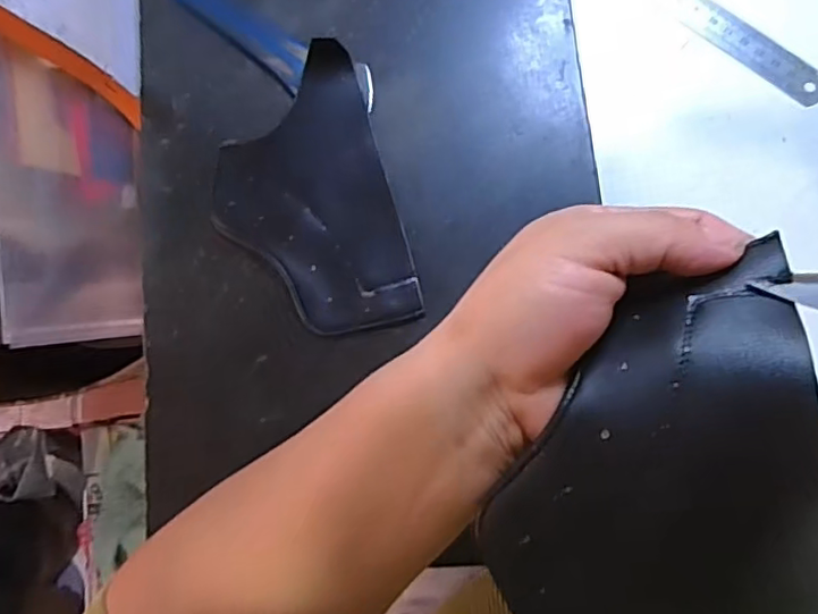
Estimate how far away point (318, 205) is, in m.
0.351
